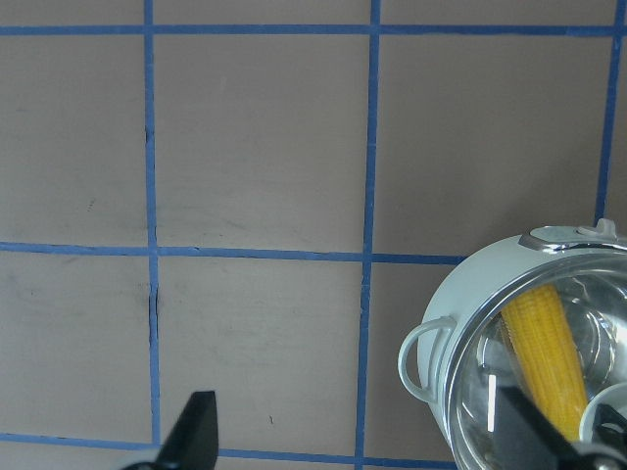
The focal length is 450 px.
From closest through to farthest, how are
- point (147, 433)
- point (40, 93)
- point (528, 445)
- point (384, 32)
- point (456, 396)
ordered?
point (528, 445)
point (456, 396)
point (384, 32)
point (40, 93)
point (147, 433)

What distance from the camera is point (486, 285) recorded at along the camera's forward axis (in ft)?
1.227

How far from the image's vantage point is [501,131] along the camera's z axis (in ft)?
1.533

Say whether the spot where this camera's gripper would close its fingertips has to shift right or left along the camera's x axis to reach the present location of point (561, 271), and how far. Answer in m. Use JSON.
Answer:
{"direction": "right", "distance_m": 0.181}

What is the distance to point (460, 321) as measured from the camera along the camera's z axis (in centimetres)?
37.3

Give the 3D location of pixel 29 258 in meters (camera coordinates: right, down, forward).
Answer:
(-0.331, 0.029, 0.519)

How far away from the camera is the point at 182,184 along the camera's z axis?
0.497 metres

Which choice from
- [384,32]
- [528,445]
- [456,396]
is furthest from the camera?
[384,32]

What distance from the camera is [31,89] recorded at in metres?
0.495

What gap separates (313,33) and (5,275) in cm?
44.4

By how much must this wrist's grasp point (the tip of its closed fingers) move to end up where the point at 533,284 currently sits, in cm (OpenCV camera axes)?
(15.9, -1.9, 19.8)

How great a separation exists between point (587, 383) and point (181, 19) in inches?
21.96

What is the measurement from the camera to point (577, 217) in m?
0.473

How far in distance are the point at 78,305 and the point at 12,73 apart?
0.874ft

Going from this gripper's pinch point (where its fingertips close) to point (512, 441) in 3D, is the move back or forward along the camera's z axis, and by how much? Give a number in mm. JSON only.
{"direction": "back", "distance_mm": 29}

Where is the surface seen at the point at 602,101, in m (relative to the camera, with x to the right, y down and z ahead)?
(0.288, -0.135, 0.457)

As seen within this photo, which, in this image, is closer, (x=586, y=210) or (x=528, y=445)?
(x=528, y=445)

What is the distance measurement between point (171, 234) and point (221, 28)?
0.743ft

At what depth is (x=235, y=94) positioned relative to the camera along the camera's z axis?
18.94 inches

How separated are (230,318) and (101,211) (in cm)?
18.8

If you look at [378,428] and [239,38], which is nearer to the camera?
[239,38]

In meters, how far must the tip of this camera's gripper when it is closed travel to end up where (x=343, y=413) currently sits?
0.385

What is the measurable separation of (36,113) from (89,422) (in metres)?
0.363

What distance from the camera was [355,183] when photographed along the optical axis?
48.4cm

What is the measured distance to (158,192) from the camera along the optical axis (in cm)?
50.0

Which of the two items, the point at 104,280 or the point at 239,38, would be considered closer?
the point at 239,38

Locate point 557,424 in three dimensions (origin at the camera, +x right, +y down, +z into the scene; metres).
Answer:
(0.219, 0.174, 0.412)
